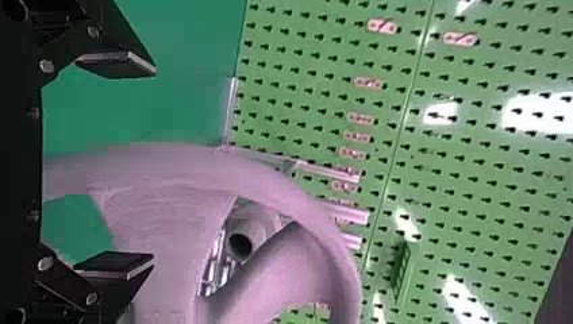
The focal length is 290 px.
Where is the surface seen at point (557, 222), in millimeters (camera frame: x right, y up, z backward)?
(683, -146, -727)

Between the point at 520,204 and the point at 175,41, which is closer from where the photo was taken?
the point at 175,41

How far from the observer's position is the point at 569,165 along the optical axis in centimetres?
70.5

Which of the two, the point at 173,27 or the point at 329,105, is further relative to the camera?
the point at 329,105

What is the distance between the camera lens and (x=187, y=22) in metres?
0.579

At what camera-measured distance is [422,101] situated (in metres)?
0.740

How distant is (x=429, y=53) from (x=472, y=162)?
0.299m

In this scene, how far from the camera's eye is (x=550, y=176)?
0.715 metres

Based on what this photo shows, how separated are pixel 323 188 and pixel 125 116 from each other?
20.77 inches

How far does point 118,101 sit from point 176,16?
20.9cm

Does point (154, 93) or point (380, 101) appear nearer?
point (154, 93)

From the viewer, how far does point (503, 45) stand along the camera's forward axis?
693mm

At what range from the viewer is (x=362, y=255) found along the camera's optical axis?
82.1 centimetres

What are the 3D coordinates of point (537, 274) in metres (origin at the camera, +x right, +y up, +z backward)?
(0.654, -0.288, -0.752)

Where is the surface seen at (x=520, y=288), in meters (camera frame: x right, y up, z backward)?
(0.621, -0.328, -0.763)

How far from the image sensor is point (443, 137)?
76.0cm

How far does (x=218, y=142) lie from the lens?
34.48 inches

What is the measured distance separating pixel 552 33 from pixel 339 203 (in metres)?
0.639

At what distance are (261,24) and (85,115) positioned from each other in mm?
542

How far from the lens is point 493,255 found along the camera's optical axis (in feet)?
2.501

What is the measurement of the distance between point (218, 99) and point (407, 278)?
0.690 meters
